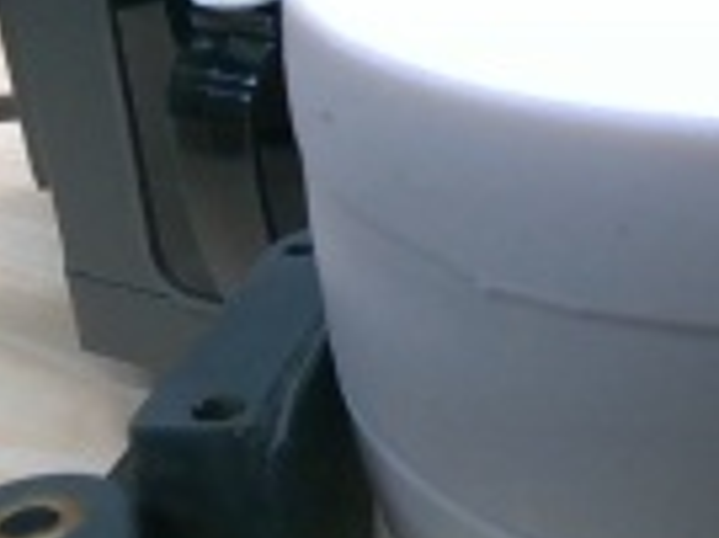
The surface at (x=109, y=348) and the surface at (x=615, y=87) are 23.6 cm apart.
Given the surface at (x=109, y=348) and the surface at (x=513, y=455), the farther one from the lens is the surface at (x=109, y=348).
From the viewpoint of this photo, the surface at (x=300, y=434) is 7.8 cm away.
